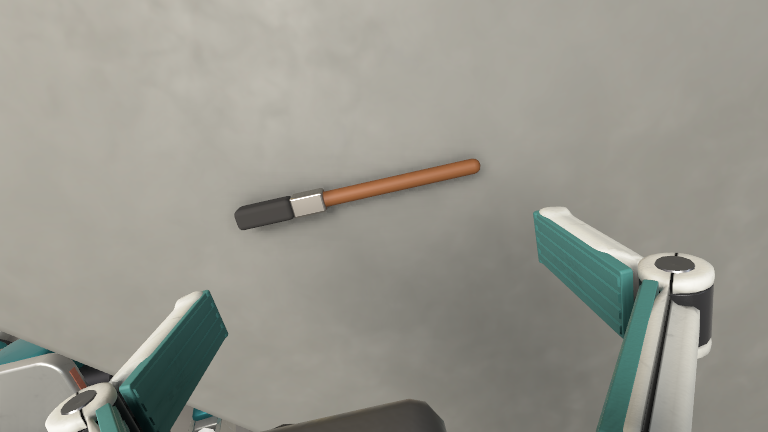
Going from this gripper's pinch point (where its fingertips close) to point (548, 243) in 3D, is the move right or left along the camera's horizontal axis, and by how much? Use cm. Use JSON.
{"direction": "right", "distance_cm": 7.0}

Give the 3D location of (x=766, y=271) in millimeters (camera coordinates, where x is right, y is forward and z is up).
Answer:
(335, 335, -49)

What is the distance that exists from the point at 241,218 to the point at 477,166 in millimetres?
177

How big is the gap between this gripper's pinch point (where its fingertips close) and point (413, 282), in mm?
159

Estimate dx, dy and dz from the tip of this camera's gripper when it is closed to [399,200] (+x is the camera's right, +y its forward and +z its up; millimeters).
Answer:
(16, 129, 38)

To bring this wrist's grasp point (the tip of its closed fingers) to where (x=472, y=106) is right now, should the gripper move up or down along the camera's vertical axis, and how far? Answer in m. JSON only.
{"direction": "up", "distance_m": 0.106}

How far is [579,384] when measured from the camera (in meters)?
0.366

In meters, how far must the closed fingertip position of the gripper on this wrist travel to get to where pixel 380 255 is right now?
0.144

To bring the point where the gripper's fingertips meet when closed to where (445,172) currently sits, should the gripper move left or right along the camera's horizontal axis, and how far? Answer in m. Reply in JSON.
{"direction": "right", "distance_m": 0.049}

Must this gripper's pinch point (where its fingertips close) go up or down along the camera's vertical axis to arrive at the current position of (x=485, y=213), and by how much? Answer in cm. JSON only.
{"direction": "up", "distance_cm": 2.8}

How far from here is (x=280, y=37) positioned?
0.260 metres

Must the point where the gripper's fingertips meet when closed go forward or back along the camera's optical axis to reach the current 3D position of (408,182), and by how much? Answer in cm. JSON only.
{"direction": "forward", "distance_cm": 11.2}

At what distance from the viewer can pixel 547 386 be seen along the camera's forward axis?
36.6 centimetres

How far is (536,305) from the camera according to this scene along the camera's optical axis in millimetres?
336

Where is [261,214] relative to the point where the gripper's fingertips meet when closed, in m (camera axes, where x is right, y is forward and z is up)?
(-0.085, 0.108, 0.027)

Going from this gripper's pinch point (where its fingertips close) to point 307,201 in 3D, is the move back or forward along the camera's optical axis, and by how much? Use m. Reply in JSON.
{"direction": "forward", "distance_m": 0.110}

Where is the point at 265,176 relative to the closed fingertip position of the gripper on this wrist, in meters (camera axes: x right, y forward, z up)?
(-0.086, 0.119, 0.056)

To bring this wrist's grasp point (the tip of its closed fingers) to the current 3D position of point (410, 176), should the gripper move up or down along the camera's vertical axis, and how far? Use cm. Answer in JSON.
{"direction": "up", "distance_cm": 5.5}
